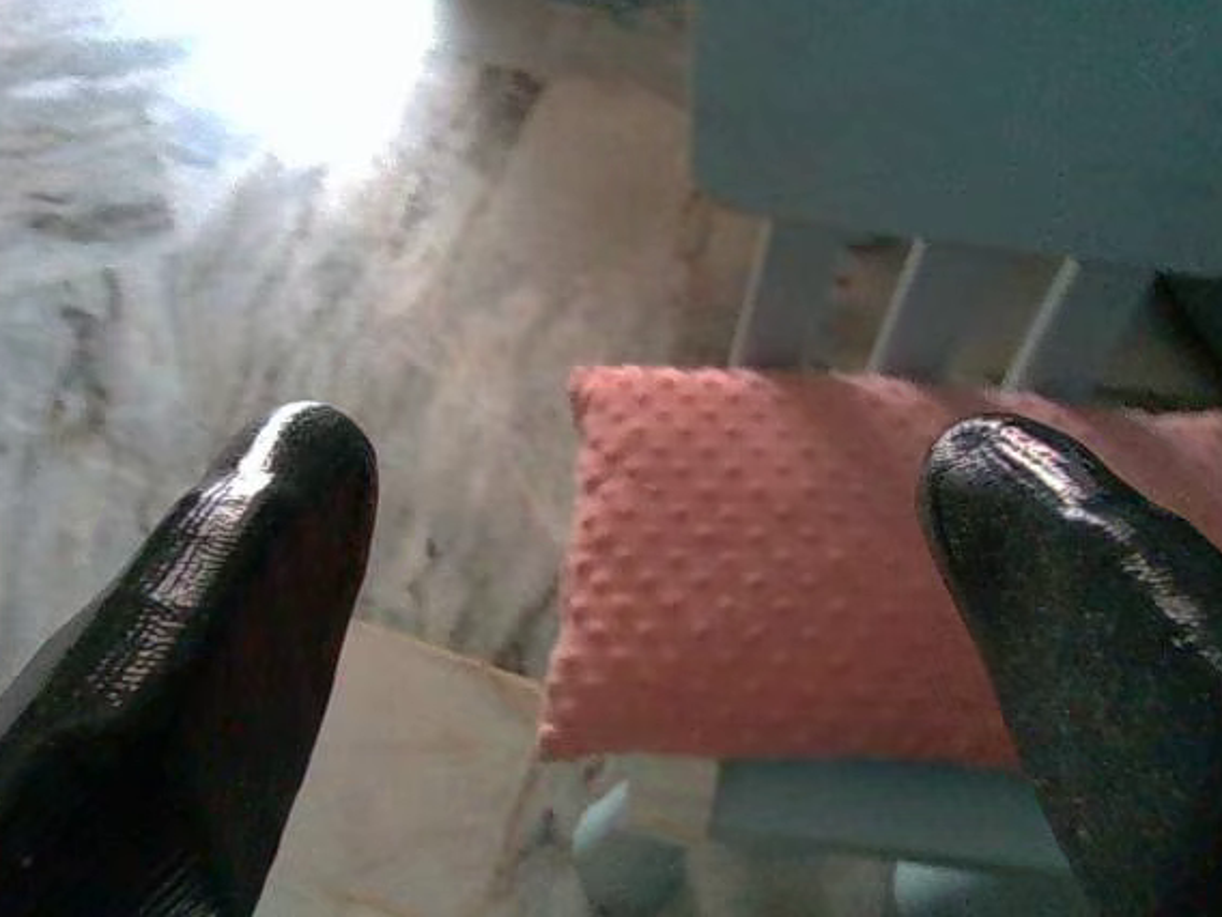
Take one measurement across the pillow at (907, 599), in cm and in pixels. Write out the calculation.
Physical size ≈ 22.3 cm
Edge pixels: (905, 759), (910, 385)
Size in the image = √((910 − 905)² + (759 − 385)²) = 374 px
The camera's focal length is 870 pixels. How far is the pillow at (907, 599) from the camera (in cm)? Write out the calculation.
Depth = focal length × physical size / size in the image = 870 × 22.3 / 374 = 51.9 cm
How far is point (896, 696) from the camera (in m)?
0.451
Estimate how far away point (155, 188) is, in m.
1.165
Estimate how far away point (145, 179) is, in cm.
117.5
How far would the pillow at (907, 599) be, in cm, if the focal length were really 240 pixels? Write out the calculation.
Depth = focal length × physical size / size in the image = 240 × 22.3 / 374 = 14.3 cm
